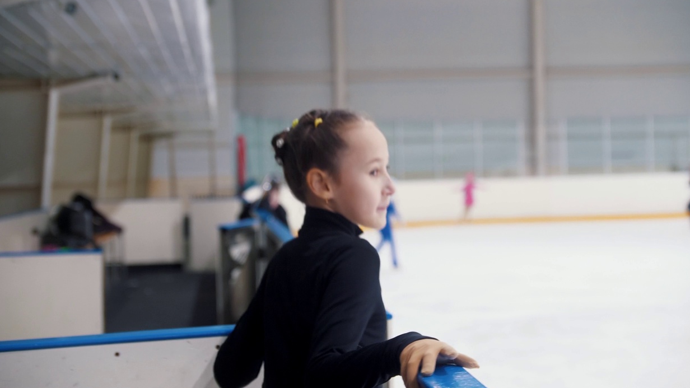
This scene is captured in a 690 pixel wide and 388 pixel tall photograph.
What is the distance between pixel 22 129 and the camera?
6680 millimetres

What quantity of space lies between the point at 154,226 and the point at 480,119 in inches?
415

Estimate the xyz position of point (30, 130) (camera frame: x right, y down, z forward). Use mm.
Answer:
(-3546, -720, 6695)

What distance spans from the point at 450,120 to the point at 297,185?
1639 centimetres

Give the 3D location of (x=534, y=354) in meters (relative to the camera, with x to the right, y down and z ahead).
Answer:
(0.91, 0.77, 2.84)

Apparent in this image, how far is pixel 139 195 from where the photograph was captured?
47.5 ft

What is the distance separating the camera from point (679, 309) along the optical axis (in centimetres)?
401

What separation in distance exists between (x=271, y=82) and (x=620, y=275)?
12.9 meters

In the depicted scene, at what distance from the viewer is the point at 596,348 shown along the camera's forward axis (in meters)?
3.10

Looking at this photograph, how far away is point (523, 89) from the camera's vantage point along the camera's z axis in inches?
683

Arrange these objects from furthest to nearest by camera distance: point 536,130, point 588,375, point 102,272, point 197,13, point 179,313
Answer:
point 536,130 > point 179,313 > point 197,13 > point 102,272 > point 588,375

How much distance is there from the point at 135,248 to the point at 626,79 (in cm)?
1448

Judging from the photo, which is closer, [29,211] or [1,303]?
[1,303]

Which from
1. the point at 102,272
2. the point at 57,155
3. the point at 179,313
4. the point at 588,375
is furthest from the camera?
the point at 57,155

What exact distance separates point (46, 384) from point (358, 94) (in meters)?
16.1

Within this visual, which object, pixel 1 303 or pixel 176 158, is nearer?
pixel 1 303

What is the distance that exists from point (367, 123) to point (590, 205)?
49.7ft

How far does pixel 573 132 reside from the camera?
1709cm

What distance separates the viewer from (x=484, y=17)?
17545 mm

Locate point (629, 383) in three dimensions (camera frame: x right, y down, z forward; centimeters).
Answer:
(116, 77, 241)

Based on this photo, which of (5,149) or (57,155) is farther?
(57,155)

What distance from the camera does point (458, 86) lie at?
1723cm

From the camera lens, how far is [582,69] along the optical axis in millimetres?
17292
